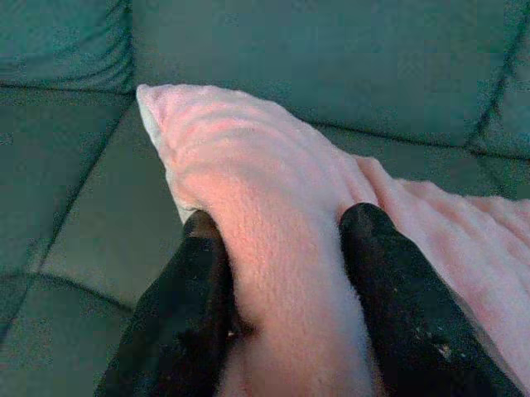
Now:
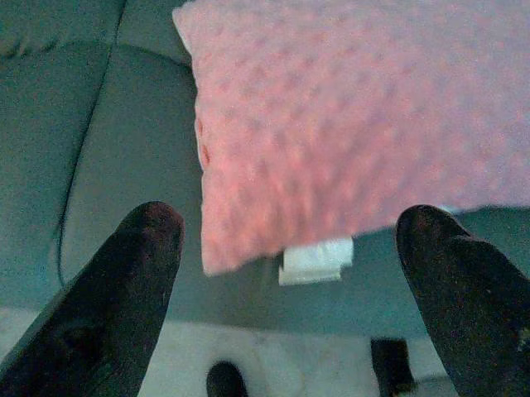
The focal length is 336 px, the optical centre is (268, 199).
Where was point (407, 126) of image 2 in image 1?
out of view
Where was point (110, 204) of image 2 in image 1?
out of view
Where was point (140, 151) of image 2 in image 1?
out of view
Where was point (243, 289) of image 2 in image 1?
out of view
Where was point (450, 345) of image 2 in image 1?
on the gripper
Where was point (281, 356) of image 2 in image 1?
out of view
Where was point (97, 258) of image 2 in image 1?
on the gripper
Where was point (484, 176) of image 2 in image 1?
out of view
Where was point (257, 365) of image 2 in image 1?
out of view
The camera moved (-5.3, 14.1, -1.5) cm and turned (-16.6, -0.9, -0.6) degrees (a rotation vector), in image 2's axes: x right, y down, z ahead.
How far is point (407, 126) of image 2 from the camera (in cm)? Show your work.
Match in image 1: out of view, so can't triangulate
Depth ≈ 20.2 cm
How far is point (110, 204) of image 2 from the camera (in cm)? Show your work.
Match in image 1: out of view, so can't triangulate
Depth ≈ 24.5 cm
